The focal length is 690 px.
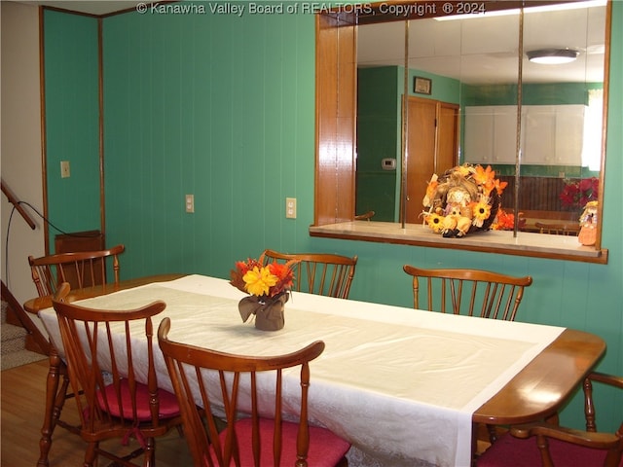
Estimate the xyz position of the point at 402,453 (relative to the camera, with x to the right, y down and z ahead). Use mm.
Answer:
(241, 583, 1826)

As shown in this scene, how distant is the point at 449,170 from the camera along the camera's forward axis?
11.1ft

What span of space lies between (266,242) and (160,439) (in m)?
1.25

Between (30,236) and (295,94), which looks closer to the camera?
(295,94)

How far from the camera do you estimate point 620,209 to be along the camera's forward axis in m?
2.84

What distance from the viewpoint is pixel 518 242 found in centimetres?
306

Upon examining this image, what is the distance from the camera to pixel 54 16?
173 inches

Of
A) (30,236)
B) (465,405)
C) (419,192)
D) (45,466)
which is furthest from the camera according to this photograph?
(30,236)

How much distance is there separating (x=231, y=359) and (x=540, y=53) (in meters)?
2.18

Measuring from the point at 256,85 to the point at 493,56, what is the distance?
1.33 meters

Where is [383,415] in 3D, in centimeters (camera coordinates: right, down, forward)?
(18, 47, 178)

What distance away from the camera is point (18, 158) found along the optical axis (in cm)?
457

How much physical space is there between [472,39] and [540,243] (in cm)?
105

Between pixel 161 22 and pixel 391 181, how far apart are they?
1837 mm

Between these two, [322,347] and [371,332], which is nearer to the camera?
[322,347]

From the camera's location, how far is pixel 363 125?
3.76m

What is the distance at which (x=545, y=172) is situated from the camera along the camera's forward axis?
123 inches

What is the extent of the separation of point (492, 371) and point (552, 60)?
66.6 inches

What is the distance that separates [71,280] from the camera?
15.2 ft

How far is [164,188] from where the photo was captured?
443cm

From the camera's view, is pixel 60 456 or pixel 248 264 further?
pixel 60 456

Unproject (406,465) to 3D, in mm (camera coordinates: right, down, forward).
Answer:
(307, 750, 2230)

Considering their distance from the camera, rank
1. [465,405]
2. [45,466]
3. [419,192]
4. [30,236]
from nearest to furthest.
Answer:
[465,405] → [45,466] → [419,192] → [30,236]
